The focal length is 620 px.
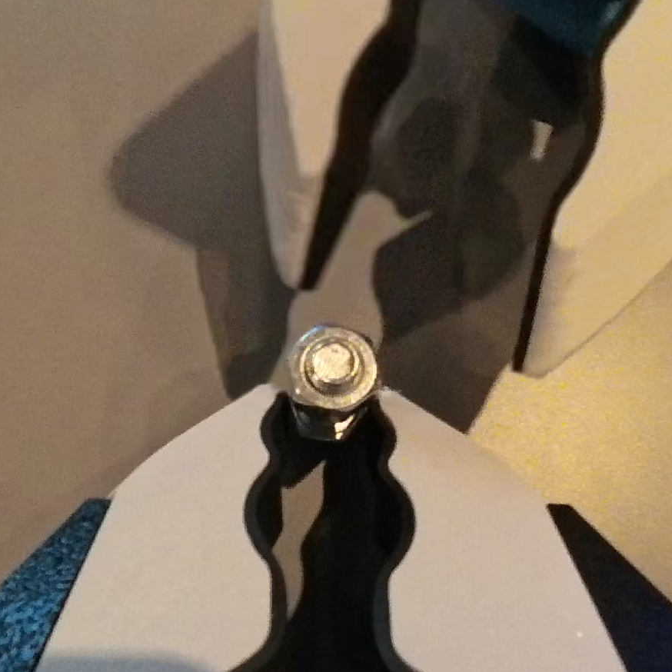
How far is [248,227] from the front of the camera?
0.168 meters

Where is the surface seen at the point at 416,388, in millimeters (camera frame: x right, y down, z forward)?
(19, 14, 151)

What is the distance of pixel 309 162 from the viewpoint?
0.105 m

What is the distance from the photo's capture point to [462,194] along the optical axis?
17.2cm

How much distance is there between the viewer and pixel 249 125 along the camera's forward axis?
0.590 ft

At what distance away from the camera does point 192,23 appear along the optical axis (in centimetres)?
19.3

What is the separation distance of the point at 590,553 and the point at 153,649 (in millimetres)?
59

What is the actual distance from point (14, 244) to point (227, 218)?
5.5cm

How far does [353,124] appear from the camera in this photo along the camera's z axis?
0.358ft

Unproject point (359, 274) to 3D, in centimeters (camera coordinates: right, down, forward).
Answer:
(0.6, -1.4, 16.3)

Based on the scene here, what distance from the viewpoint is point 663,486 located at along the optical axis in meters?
0.142

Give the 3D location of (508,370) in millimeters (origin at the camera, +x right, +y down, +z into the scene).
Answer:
(42, 10, 153)

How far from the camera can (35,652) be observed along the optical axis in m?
0.065

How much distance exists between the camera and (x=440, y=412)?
14.9 centimetres
